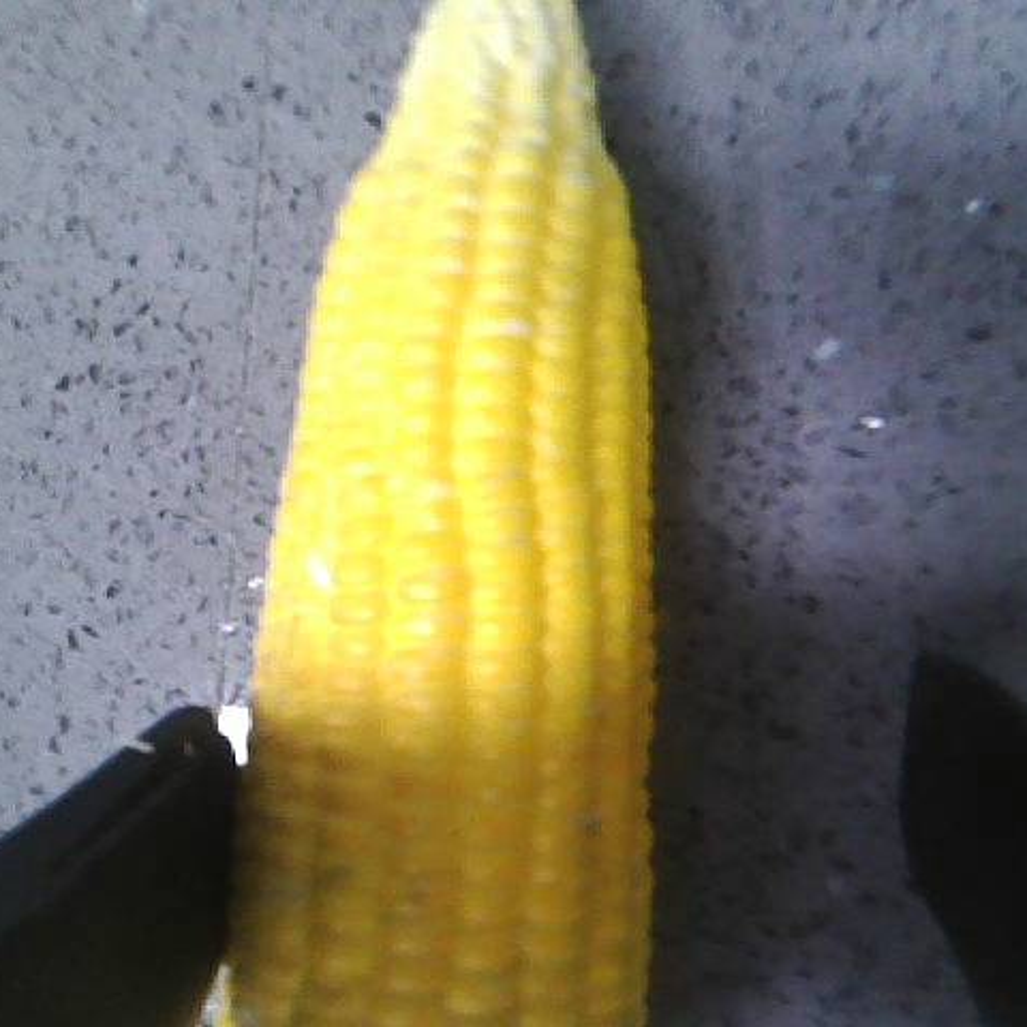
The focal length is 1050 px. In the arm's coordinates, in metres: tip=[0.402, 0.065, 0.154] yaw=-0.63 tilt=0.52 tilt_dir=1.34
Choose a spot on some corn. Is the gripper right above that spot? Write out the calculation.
Corn: pixel (441, 865)
Spot straight below the gripper: (587, 778)
Gap right in the image ≈ -0.012 m
Gap up in the image ≈ -0.007 m
Image right, in the arm's axes = (cos(yaw), sin(yaw)) = (cos(-0.63), sin(-0.63)) = (0.808, -0.589)
Image up, in the arm's axes = (-sin(yaw), cos(yaw)) = (0.589, 0.808)
Move = gap right * image right + gap up * image up = -0.012 * (0.808, -0.589) + (-0.007) * (0.589, 0.808) = (-0.014, 0.001) m
Target = tip + move = (0.402, 0.065) + (-0.014, 0.001) = (0.388, 0.066) m
Length of the move = sqrt((-0.014)^2 + 0.001^2) = 0.014 m
Lined up (within 0.02 m)? 0.014 < 0.02, so yes
